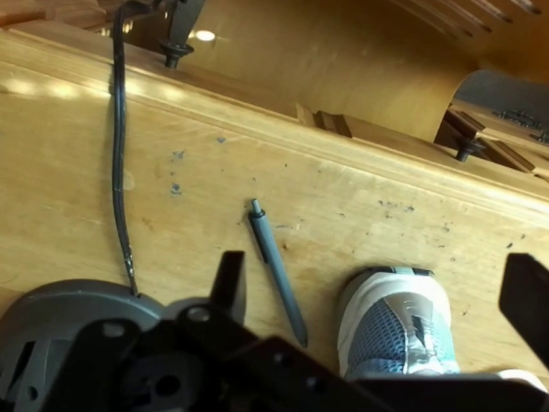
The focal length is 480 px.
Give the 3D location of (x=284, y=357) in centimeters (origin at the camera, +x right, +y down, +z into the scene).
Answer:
(0.2, 2.9, 9.1)

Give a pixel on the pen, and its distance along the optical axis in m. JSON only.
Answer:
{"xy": [279, 273], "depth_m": 0.363}

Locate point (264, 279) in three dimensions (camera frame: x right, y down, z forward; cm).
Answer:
(-0.8, 5.8, 37.5)

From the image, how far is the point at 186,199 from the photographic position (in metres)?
0.346

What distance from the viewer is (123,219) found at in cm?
34.1

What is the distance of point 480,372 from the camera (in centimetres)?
41.6

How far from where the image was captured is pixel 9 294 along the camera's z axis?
381 millimetres

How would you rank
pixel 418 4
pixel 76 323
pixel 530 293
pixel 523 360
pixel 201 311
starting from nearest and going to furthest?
pixel 201 311
pixel 530 293
pixel 76 323
pixel 523 360
pixel 418 4

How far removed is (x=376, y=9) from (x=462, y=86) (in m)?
0.584

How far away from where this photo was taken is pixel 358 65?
25.40 inches

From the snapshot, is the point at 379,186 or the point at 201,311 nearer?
the point at 201,311

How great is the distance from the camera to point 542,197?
14.49 inches

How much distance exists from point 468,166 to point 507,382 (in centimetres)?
33.1

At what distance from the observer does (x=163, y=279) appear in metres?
0.375

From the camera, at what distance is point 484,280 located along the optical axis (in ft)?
1.233

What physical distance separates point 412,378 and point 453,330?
333 mm

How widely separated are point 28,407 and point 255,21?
0.506 meters

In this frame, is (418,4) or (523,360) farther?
(418,4)
